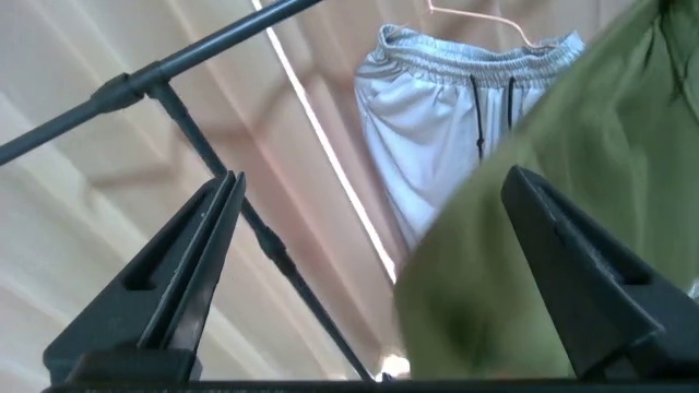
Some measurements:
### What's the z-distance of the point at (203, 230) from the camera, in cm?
12 centimetres.

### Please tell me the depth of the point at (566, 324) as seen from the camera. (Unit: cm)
12 centimetres.

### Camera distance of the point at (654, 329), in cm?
9 centimetres.

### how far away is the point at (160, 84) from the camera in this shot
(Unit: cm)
43 centimetres.

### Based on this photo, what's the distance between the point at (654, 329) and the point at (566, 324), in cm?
3 centimetres.

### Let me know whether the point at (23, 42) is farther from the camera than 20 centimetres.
Yes.

